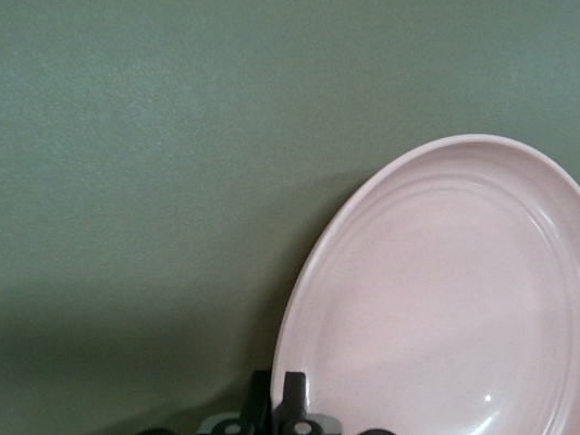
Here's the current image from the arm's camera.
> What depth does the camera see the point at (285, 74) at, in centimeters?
16.9
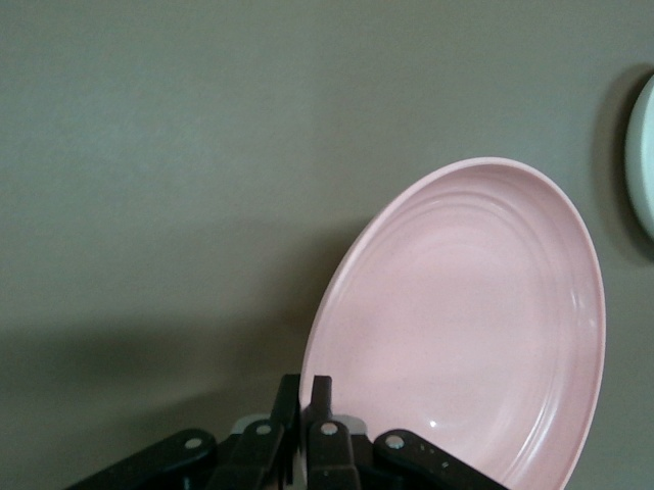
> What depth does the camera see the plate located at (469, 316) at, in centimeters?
20.6
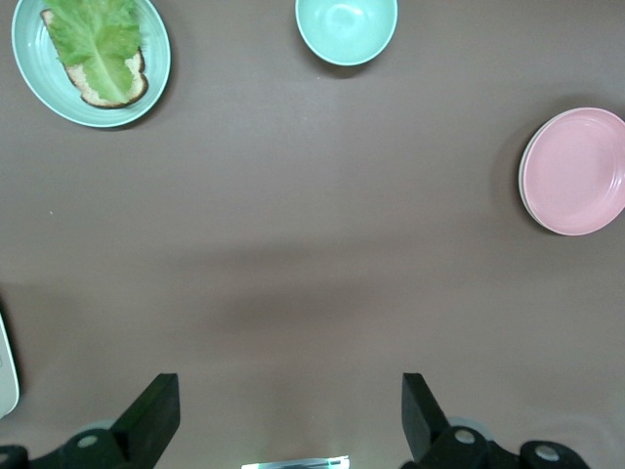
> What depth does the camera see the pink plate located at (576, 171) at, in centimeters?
60.5
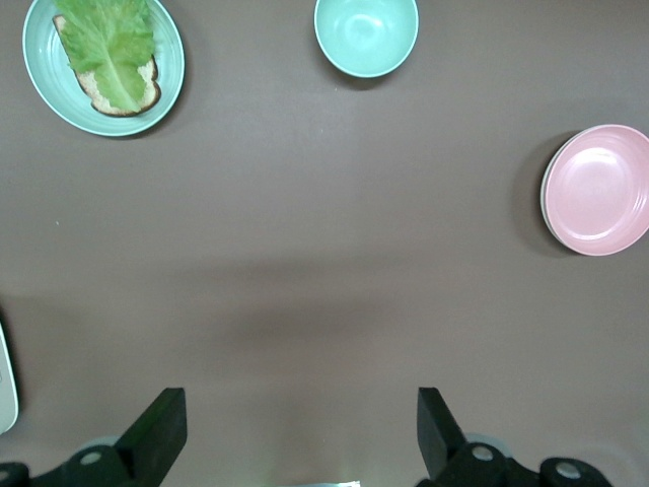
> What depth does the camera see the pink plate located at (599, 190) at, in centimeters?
60.9
